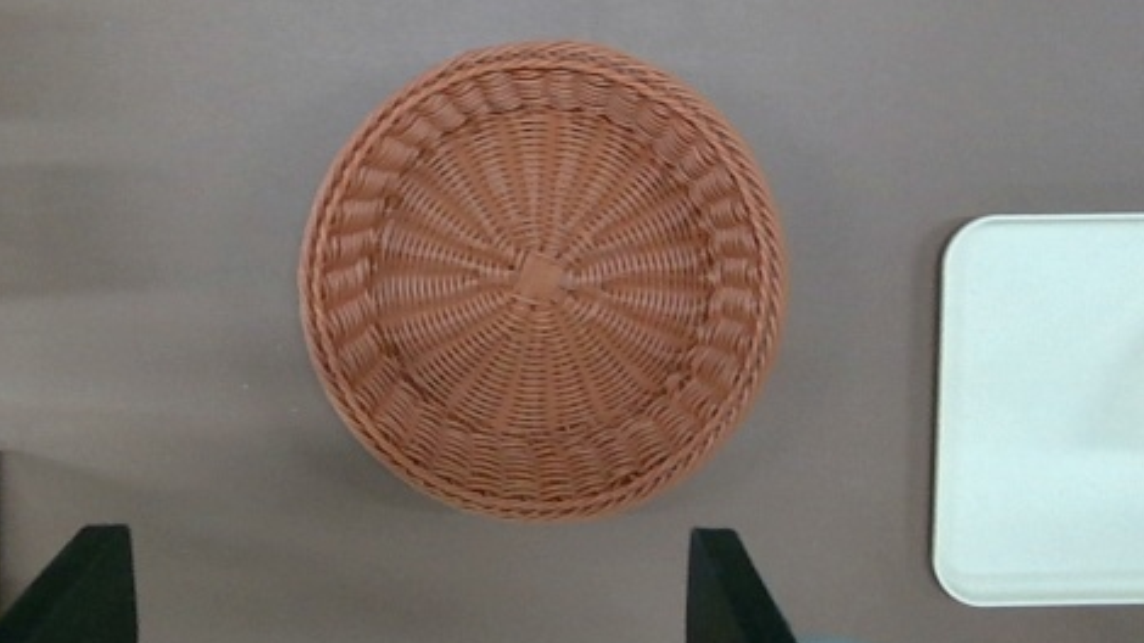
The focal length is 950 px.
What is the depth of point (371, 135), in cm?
56.2
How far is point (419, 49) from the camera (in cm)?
61.2
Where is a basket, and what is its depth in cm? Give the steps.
Position in the image: (544, 269)
Edge pixels: (373, 453), (715, 110)
Size in pixels = sqrt((715 - 373)**2 + (453 - 110)**2) = 484 px
Actual size ~ 29.4 cm
Distance from the camera = focal length * actual size / size in pixels = 950 * 29.4 / 484 = 57.7 cm
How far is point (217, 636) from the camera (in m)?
0.649
